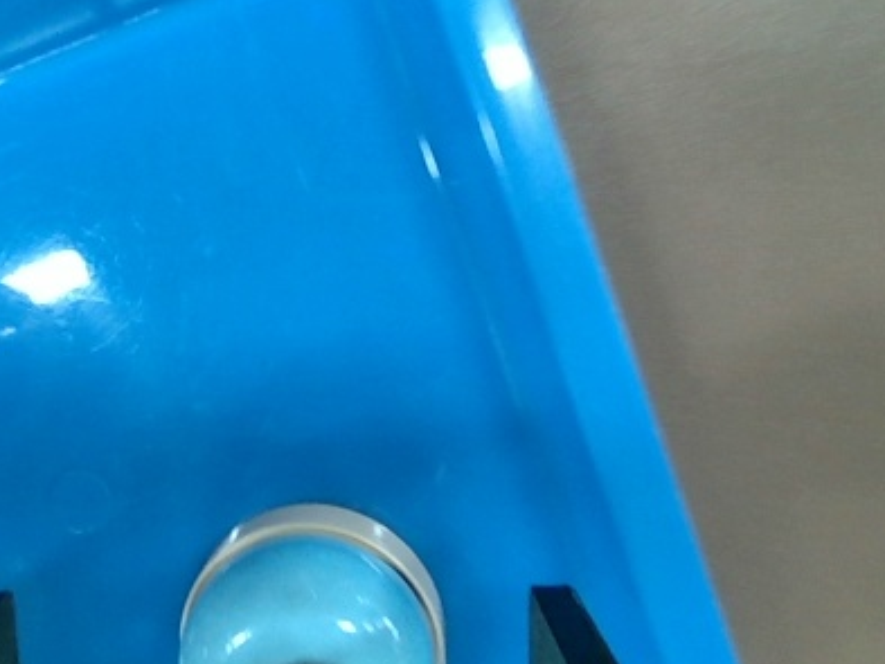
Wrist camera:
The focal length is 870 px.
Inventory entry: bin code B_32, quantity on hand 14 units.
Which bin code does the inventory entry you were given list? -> The inventory entry lists bin code B_32.
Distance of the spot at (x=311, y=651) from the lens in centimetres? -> 17.7
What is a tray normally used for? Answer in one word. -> Holding
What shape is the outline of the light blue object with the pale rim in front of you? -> Its visible outline is round.
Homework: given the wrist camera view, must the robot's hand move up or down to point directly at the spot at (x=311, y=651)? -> down
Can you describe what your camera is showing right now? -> A round, glossy light blue object with a pale rim sits partly in view on a shiny blue plastic tray, with a plain brownish-grey surface to the right and dark gripper tips at the bottom edge.
